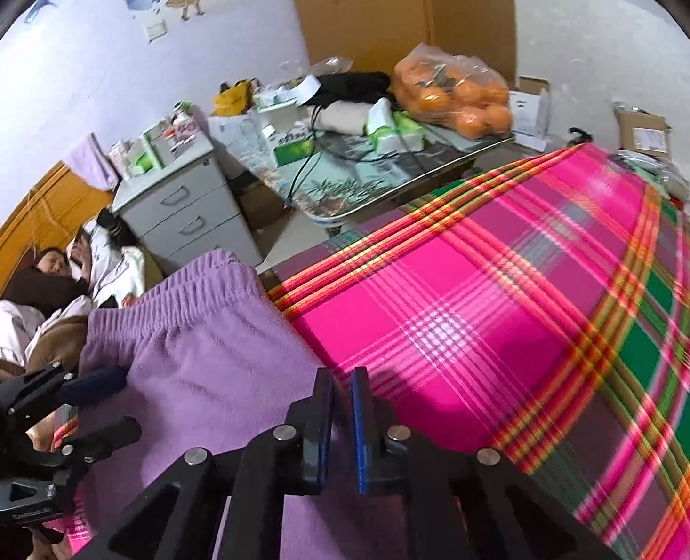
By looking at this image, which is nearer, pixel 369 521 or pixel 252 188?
pixel 369 521

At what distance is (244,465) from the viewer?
59mm

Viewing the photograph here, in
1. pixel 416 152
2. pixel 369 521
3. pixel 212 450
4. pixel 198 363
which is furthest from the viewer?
pixel 416 152

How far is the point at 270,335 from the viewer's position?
0.143 m

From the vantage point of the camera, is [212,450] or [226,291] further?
[226,291]

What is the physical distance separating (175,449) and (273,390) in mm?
64

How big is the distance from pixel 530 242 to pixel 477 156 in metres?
0.453

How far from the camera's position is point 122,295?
68.9 centimetres

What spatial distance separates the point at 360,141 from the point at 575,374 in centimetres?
61.3

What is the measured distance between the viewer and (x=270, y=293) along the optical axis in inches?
7.07

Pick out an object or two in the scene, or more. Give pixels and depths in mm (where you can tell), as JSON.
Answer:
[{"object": "cardboard box", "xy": [643, 135]}, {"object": "grey drawer cabinet", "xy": [191, 215], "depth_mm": 924}, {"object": "person", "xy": [64, 290]}]

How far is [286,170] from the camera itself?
0.555 metres

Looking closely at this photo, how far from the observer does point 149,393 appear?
0.130 m

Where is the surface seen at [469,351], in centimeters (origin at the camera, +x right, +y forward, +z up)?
(6.3, 13.3, -3.6)

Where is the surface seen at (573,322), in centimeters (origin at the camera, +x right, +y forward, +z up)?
(13.4, 12.9, -2.2)

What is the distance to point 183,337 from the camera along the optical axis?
14.9 centimetres

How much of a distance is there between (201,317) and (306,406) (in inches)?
3.85

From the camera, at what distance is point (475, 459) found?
6.2cm
